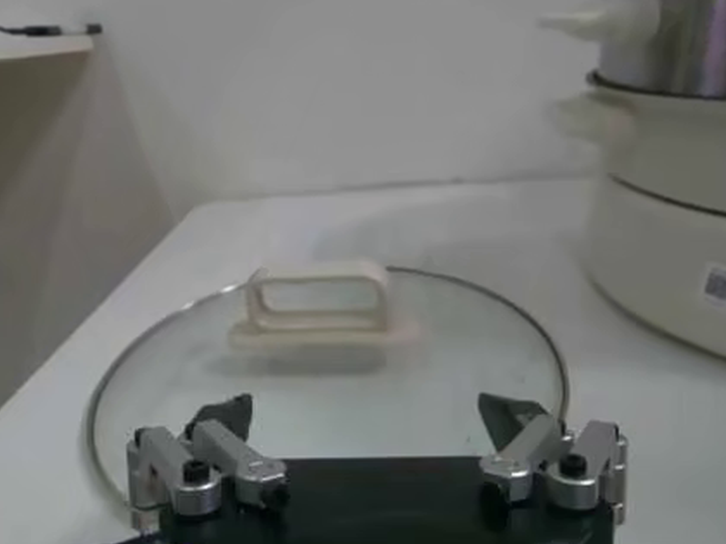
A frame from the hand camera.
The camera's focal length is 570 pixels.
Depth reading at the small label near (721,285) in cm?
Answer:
31.1 cm.
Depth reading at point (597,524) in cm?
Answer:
14.4 cm.
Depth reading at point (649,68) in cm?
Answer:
31.9 cm.
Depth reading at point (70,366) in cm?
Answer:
38.1 cm.
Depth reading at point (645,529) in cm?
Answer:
23.4 cm.
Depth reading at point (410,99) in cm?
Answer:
66.3 cm.
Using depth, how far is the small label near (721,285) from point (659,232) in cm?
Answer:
4.5 cm.
